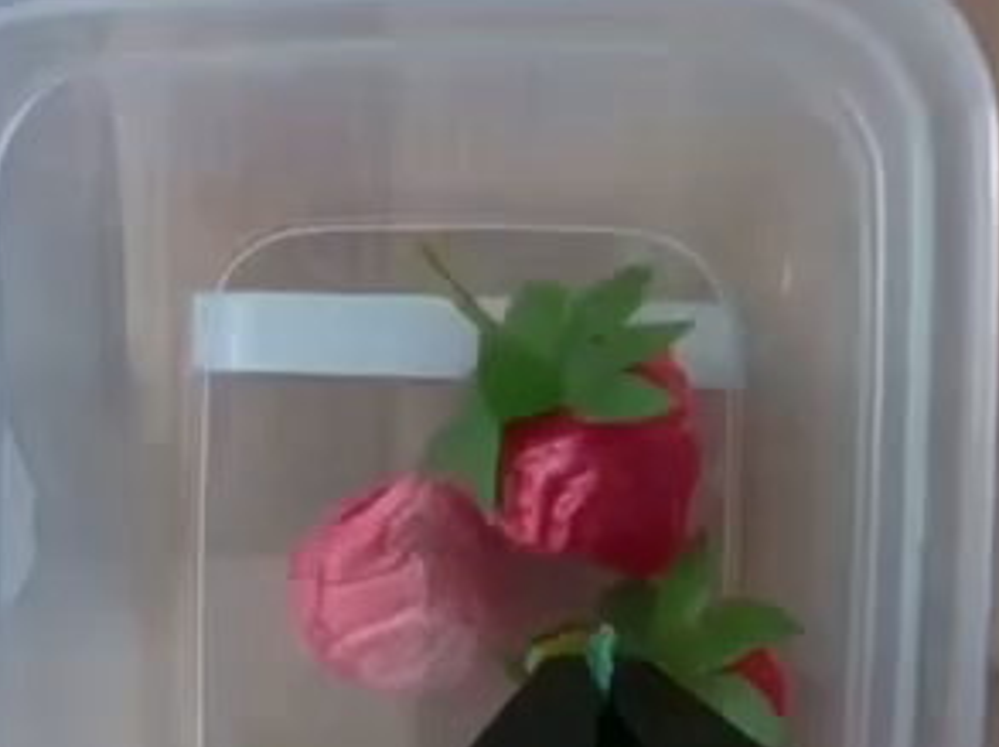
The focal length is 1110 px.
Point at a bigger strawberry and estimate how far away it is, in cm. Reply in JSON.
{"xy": [567, 445], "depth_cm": 13.6}
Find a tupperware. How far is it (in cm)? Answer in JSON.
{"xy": [182, 117], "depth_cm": 16.9}
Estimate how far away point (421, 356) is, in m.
0.17
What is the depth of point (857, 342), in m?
0.16
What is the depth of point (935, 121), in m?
0.11
